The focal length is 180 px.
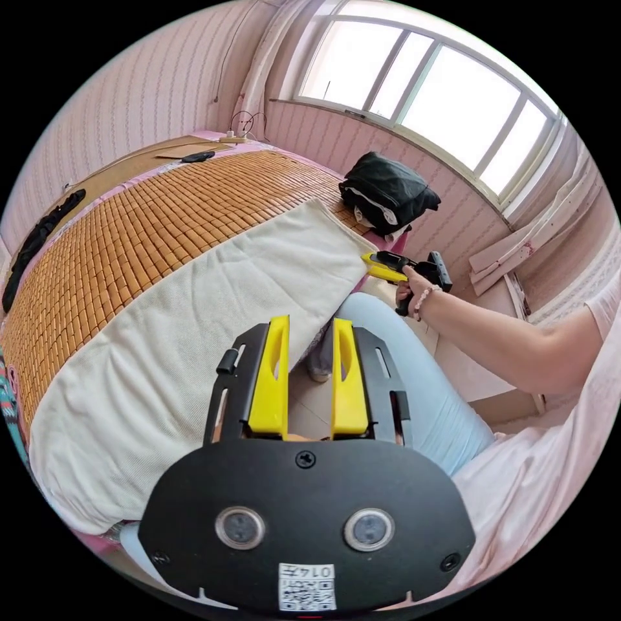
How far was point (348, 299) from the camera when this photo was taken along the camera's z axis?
0.357 meters

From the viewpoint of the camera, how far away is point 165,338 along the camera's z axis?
0.214m

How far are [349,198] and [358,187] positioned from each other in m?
0.057

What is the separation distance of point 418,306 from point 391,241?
1.130 ft

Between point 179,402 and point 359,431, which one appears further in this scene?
point 179,402

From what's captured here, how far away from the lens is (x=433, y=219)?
106.3 centimetres

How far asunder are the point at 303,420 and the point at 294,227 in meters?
0.701

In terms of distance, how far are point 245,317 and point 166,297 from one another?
0.141 m

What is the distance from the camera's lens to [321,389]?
0.773 meters

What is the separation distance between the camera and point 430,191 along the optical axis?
51.1 centimetres

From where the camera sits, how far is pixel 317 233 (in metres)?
0.416

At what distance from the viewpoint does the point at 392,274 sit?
373 mm

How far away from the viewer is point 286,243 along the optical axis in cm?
37.1

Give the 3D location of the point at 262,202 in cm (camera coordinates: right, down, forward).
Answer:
(-14.9, -34.2, 47.0)

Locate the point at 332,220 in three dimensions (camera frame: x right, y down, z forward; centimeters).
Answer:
(5.4, -26.0, 45.4)

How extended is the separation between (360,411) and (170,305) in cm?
30.6

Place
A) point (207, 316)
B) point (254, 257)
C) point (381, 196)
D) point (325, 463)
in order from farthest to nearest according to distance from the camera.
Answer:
point (381, 196) > point (254, 257) > point (207, 316) > point (325, 463)

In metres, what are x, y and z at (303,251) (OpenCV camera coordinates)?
(-0.021, -0.139, 0.374)

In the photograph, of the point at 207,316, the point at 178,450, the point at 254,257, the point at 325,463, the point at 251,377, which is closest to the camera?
the point at 325,463

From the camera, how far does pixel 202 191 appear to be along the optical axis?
44.1cm

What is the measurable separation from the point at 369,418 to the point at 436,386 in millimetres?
224

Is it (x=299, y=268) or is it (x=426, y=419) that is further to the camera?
(x=299, y=268)

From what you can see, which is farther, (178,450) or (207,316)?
(207,316)
